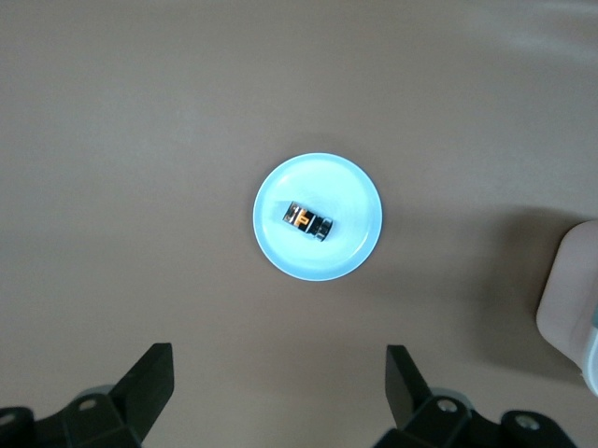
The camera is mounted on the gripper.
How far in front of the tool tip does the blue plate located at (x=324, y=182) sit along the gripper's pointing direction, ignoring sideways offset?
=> 0.375m
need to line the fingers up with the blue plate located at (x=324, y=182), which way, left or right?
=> right
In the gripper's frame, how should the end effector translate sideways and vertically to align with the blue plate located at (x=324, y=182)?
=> 0.043m right and 0.096m up
